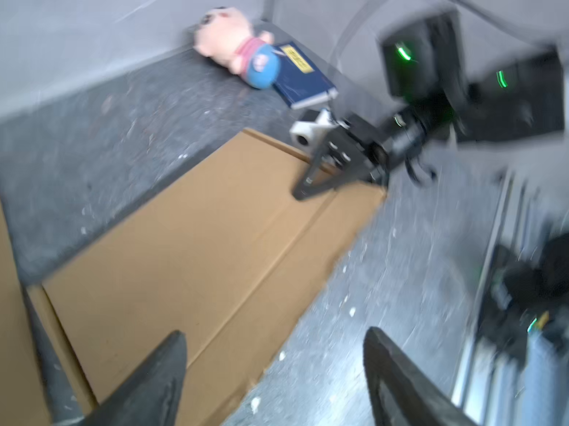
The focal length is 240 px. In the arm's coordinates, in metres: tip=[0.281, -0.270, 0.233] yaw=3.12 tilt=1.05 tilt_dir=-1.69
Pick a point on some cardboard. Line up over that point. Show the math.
Cardboard: pixel (215, 265)
Spot straight below the gripper: (247, 361)
Gap right in the image ≈ -0.033 m
Gap up in the image ≈ 0.074 m
Image right, in the arm's axes = (cos(yaw), sin(yaw)) = (cos(3.12), sin(3.12)) = (-1.000, 0.022)
Image up, in the arm's axes = (-sin(yaw), cos(yaw)) = (-0.022, -1.000)
Move = gap right × image right + gap up × image up = -0.033 × (-1.000, 0.022) + 0.074 × (-0.022, -1.000) = (0.031, -0.075) m
Target = tip + move = (0.281, -0.270) + (0.031, -0.075) = (0.312, -0.345) m
Length of the move = √(0.031² + (-0.075)²) = 0.081 m
Lined up before the move (within 0.02 m)? 0.081 ≥ 0.02, so no
